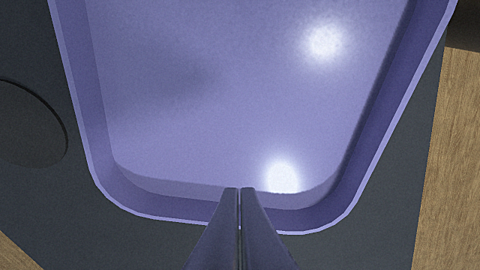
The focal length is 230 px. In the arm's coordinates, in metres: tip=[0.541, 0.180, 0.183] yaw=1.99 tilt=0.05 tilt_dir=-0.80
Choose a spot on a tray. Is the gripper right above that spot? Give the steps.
Tray: at (241, 99)
Spot straight below the gripper: (244, 96)
Gap right in the image ≈ -0.003 m
Gap up in the image ≈ -0.003 m
Image right, in the arm's axes = (cos(yaw), sin(yaw)) = (cos(1.99), sin(1.99)) = (-0.407, 0.913)
Image up, in the arm's axes = (-sin(yaw), cos(yaw)) = (-0.913, -0.407)
Move = gap right × image right + gap up × image up = -0.003 × (-0.407, 0.913) + (-0.003) × (-0.913, -0.407) = (0.004, -0.002) m
Goal = tip + move = (0.541, 0.180) + (0.004, -0.002) = (0.545, 0.178) m
Length of the move = √(0.004² + (-0.002)²) = 0.004 m
Lined up (within 0.02 m)? 0.004 < 0.02, so yes
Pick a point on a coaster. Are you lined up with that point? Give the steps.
Coaster: at (29, 128)
Spot straight below the gripper: (244, 96)
Gap right in the image ≈ -0.223 m
Gap up in the image ≈ -0.034 m
Image right, in the arm's axes = (cos(yaw), sin(yaw)) = (cos(1.99), sin(1.99)) = (-0.407, 0.913)
Image up, in the arm's axes = (-sin(yaw), cos(yaw)) = (-0.913, -0.407)
Move = gap right × image right + gap up × image up = -0.223 × (-0.407, 0.913) + (-0.034) × (-0.913, -0.407) = (0.122, -0.190) m
Goal = tip + move = (0.541, 0.180) + (0.122, -0.190) = (0.663, -0.010) m
Length of the move = √(0.122² + (-0.190)²) = 0.226 m
Lined up (within 0.02 m)? 0.226 ≥ 0.02, so no
